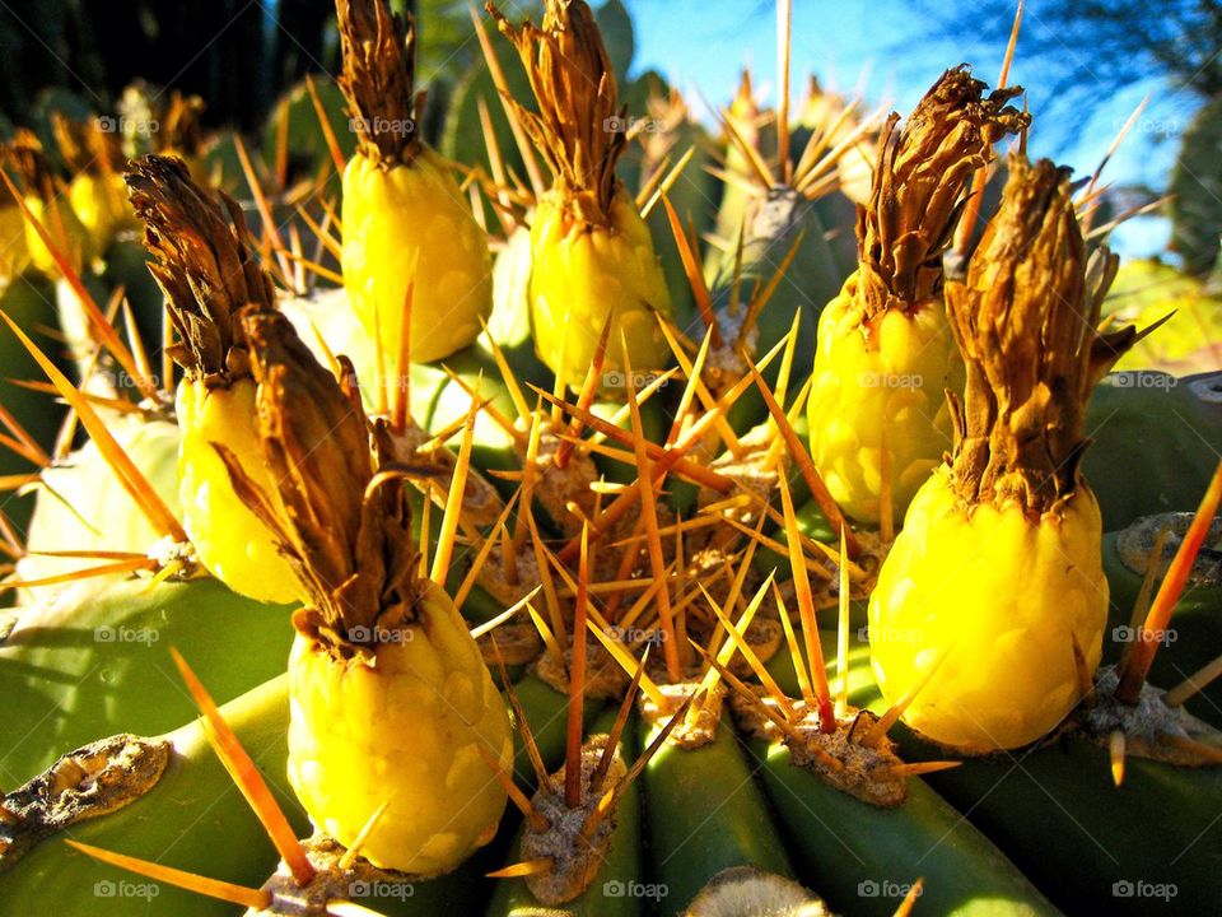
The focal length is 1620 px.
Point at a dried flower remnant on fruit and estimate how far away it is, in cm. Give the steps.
Position in the image: (1027, 347)
Edges: (1017, 499), (1040, 161)
Size in the image = sqrt((1040 - 1017)**2 + (499 - 161)**2) = 339 px
True size ~ 4.1 cm
Depth = focal length * true size / size in the image = 1620 * 4.1 / 339 = 19.6 cm
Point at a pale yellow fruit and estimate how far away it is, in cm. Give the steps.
Position in the image: (401, 741)
Edges: (386, 629), (421, 874)
Size in the image = sqrt((421 - 386)**2 + (874 - 629)**2) = 247 px
True size ~ 3.1 cm
Depth = focal length * true size / size in the image = 1620 * 3.1 / 247 = 20.3 cm
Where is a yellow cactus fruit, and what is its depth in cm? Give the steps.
Position in the image: (1007, 493)
Edges: (971, 748), (1053, 167)
Size in the image = sqrt((1053 - 971)**2 + (748 - 167)**2) = 587 px
True size ~ 7.5 cm
Depth = focal length * true size / size in the image = 1620 * 7.5 / 587 = 20.7 cm
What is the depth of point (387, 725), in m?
0.200
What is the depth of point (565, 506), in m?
0.274
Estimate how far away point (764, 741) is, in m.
0.233
